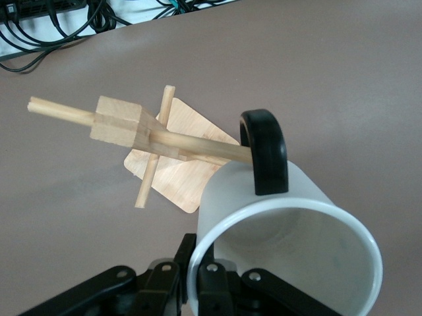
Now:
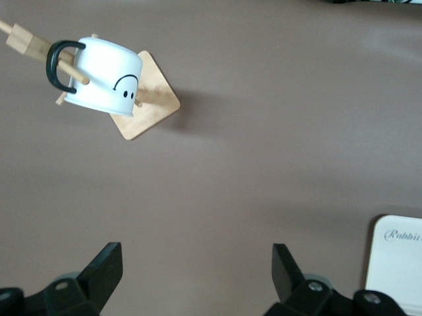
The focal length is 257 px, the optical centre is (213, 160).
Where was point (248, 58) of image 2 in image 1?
[296, 64]
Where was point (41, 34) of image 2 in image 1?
[30, 126]
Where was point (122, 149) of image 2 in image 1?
[188, 226]
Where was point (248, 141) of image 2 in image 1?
[334, 156]
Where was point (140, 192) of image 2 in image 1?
hidden
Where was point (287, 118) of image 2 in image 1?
[365, 114]
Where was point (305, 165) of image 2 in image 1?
[408, 157]
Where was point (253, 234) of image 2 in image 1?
[386, 262]
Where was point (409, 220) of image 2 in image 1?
out of view
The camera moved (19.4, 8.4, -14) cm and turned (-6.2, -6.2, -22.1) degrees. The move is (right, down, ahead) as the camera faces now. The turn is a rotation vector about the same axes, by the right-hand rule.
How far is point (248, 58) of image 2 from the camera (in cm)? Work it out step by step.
In image 1: (296, 64)
Lens distortion: small
Without the rotation = (296, 64) rotated by (6.2, 6.2, 22.1) degrees = (371, 74)
Parallax in x = 371 - 248 = 123 px
Pixels from centre = 371 - 213 = 158 px
Depth = (focal length · move right - pixels from centre · move ahead) / parallax = (257 · 19.4 - 158 · (-14)) / 123 = (4985.8 - (-2212)) / 123 = 7197.8 / 123 = 58.5 cm
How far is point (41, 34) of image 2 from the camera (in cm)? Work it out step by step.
In image 1: (30, 126)
Lens distortion: small
Without the rotation = (30, 126) rotated by (6.2, 6.2, 22.1) degrees = (93, 41)
Parallax in x = 93 - 41 = 52 px
Pixels from centre = 93 - 213 = -120 px
Depth = (focal length · move right - pixels from centre · move ahead) / parallax = (257 · 19.4 - (-120) · (-14)) / 52 = (4985.8 - 1680) / 52 = 3305.8 / 52 = 63.6 cm
